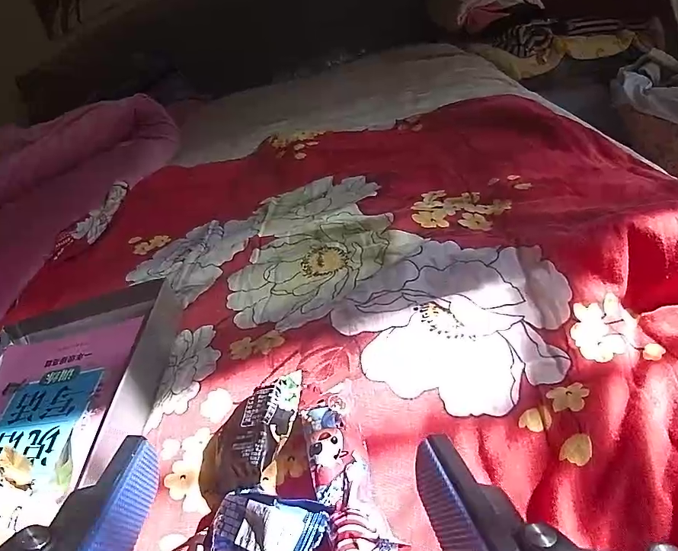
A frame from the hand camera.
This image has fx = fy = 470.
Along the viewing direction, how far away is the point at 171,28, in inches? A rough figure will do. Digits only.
76

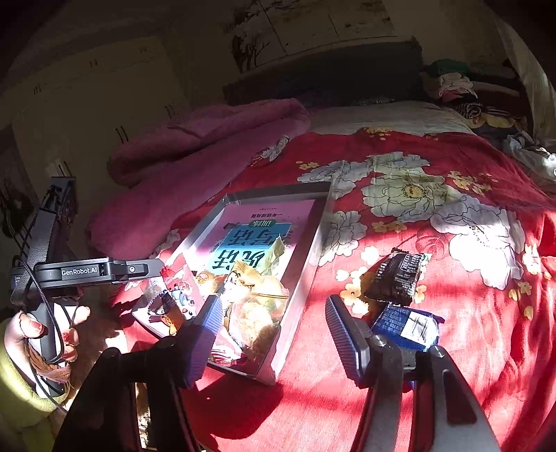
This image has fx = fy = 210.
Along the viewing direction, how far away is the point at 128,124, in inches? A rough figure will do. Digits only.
68

